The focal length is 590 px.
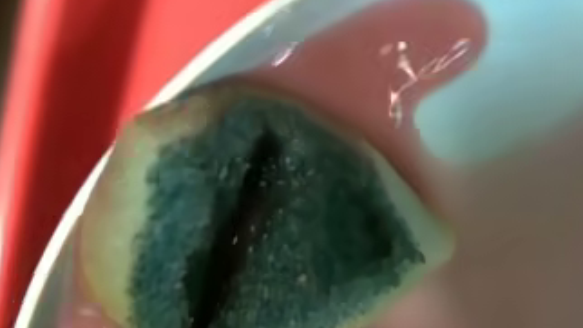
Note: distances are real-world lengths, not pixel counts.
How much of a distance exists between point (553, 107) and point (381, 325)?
0.042 m

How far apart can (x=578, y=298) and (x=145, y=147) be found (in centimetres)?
7.3

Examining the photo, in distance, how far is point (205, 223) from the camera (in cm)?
7.6

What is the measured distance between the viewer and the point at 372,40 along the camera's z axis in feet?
0.281

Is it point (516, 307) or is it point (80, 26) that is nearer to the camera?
point (80, 26)

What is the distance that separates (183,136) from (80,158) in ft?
0.073

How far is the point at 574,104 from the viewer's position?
92mm

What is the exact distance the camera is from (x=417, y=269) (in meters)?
0.093

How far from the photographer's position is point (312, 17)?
83mm

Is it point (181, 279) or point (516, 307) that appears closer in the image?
point (181, 279)

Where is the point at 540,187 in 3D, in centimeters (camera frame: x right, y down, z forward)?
(3.7, 0.3, 9.6)

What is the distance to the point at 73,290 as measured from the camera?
0.291 ft

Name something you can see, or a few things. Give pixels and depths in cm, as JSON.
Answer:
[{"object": "sponge", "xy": [254, 240], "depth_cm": 7.9}]

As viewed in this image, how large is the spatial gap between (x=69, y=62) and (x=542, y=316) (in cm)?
8.4

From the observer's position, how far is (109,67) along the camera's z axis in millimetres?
86

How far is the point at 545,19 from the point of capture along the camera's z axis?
8.7cm

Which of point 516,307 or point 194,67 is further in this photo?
point 516,307

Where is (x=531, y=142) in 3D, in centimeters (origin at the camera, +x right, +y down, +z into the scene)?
(3.5, -0.3, 9.4)
